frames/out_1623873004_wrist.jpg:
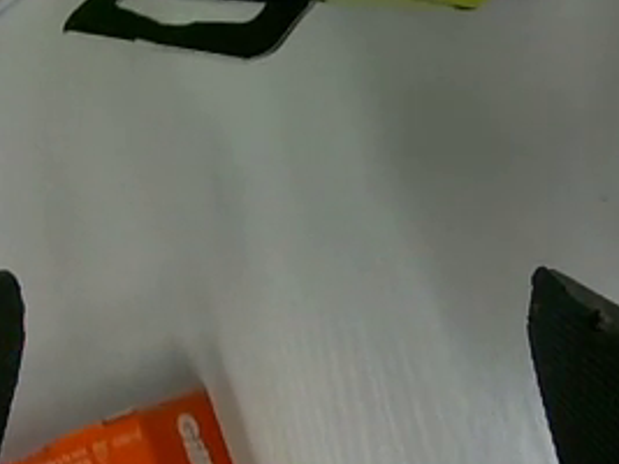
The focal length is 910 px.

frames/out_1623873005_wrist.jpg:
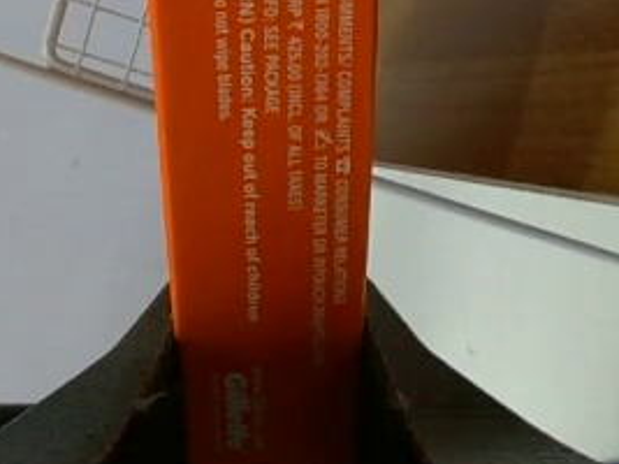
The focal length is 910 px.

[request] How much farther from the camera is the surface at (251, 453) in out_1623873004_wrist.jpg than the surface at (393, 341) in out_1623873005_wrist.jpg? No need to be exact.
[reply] 12 centimetres
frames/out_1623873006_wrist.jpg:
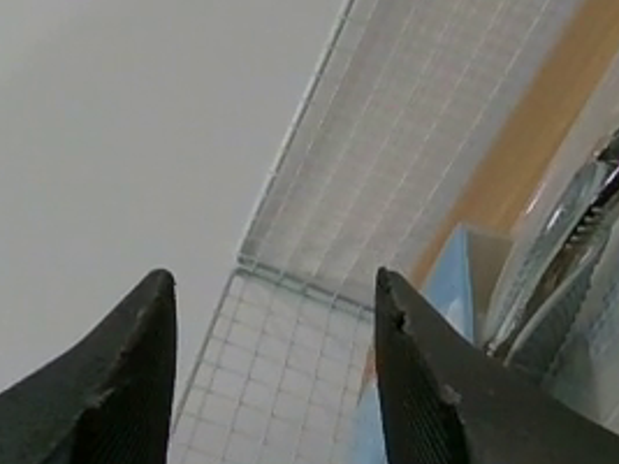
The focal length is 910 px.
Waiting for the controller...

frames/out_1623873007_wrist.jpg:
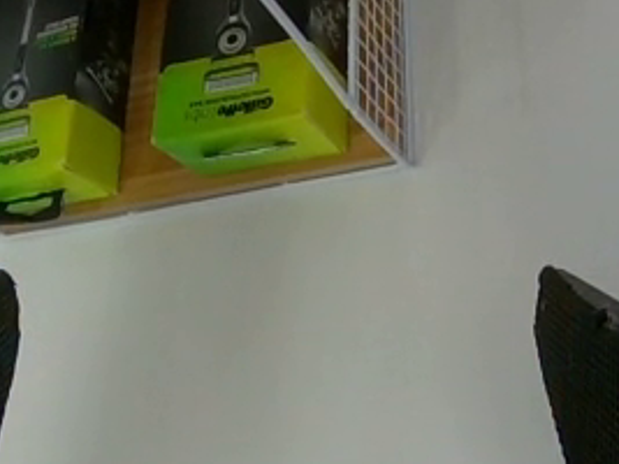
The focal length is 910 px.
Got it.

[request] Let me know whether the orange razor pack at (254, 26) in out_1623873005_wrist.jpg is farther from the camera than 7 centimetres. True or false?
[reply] True
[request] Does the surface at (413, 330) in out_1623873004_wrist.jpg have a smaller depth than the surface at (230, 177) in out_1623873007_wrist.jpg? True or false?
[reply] True
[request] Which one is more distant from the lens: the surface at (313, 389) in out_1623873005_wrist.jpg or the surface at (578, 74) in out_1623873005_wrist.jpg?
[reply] The surface at (578, 74) in out_1623873005_wrist.jpg
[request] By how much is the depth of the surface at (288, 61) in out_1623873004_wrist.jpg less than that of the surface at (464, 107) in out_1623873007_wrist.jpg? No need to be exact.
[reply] 29 centimetres
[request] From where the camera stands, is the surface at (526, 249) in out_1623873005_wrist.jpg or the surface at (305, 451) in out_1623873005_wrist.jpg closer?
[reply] The surface at (305, 451) in out_1623873005_wrist.jpg
